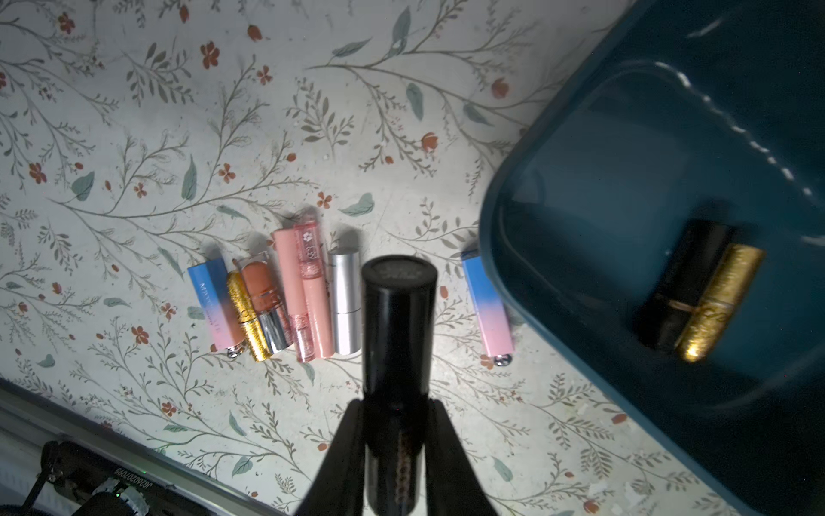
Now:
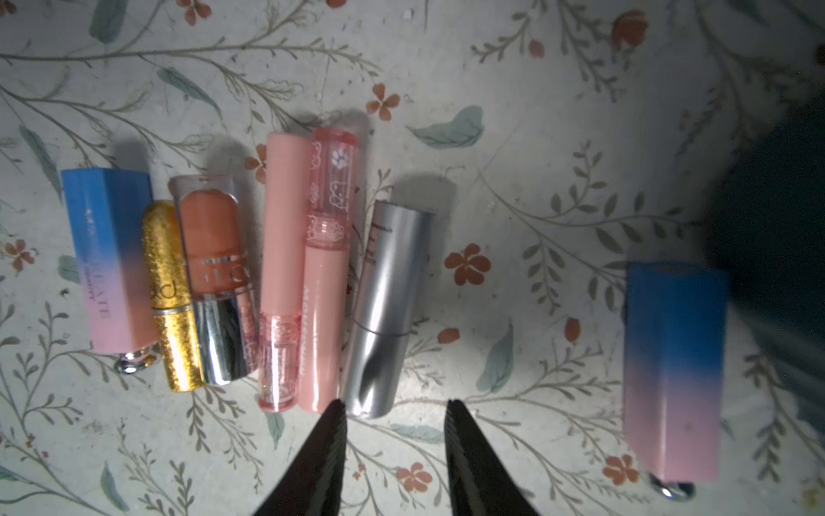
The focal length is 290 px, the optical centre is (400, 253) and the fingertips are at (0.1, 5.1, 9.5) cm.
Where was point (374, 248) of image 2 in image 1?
[331, 275]
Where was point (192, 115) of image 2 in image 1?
[236, 225]
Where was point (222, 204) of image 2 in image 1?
[260, 267]
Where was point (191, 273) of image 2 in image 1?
[253, 303]
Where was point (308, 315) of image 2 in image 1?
[310, 311]
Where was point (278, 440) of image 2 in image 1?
[313, 381]
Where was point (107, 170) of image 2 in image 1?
[206, 263]
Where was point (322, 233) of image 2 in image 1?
[308, 271]
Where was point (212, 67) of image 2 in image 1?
[241, 200]
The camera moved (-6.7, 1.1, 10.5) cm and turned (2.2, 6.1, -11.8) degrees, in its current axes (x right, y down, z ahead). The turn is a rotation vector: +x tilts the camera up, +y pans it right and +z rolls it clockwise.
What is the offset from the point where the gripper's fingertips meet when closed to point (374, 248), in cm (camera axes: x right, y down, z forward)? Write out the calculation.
In image 1: (331, 275)
Lens distortion: small
Without the rotation = (331, 275) rotated by (-2.2, -6.1, 11.8) degrees = (293, 269)
Parallax in x = 293 - 374 = -81 px
Pixels from centre = 293 - 400 = -107 px
Depth = (focal length * move right - pixels from centre * move ahead) / parallax = (290 * (-6.7) - (-107) * 10.5) / (-81) = (-1943 - (-1123.5)) / (-81) = -819.5 / (-81) = 10.1 cm
Right of the camera = (x - centre x) * depth / focal length = (374 - 400) * 10.1 / 290 = -0.9 cm
Down from the camera = (y - centre y) * depth / focal length = (248 - 253) * 10.1 / 290 = -0.2 cm
Offset = (right, down, depth) - fingertips = (-0.9, -0.2, 10.1) - (0.1, 5.1, 9.5) = (-1.0, -5.3, 0.6) cm
If I closed now, would that point be between the fingertips? no
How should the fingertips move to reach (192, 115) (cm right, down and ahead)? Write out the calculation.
In image 1: (236, 225)
Lens distortion: small
Without the rotation = (236, 225) rotated by (-2.2, -6.1, 11.8) degrees = (203, 196)
Parallax in y = 196 - 115 = 81 px
Pixels from centre = 196 - 253 = -57 px
Depth = (focal length * move down - pixels from centre * move ahead) / parallax = (290 * 1.1 - (-57) * 10.5) / 81 = (319 - (-598.5)) / 81 = 917.5 / 81 = 11.3 cm
Right of the camera ≈ -8.1 cm
Down from the camera ≈ -5.0 cm
Offset = (right, down, depth) - fingertips = (-8.1, -5.0, 11.3) - (0.1, 5.1, 9.5) = (-8.2, -10.1, 1.8) cm
If I closed now, would that point be between the fingertips? no
